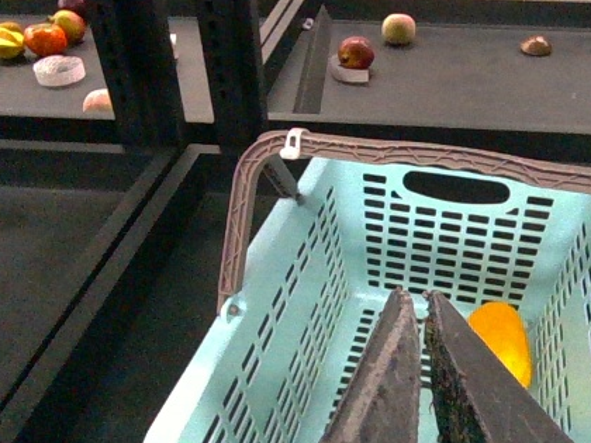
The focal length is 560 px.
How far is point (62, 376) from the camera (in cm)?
51.1
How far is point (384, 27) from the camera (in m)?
1.423
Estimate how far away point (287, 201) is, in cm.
47.7
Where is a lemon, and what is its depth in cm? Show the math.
Location: (504, 338)
Endpoints: (483, 305), (532, 364)
Size in the image = sqrt((532 - 483)^2 + (364 - 305)^2) = 77 px
Actual size ≈ 7.3 cm
Depth = focal length * actual size / size in the image = 560 * 7.3 / 77 = 53.1 cm
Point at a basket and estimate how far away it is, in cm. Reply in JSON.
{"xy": [331, 266], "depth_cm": 57.4}
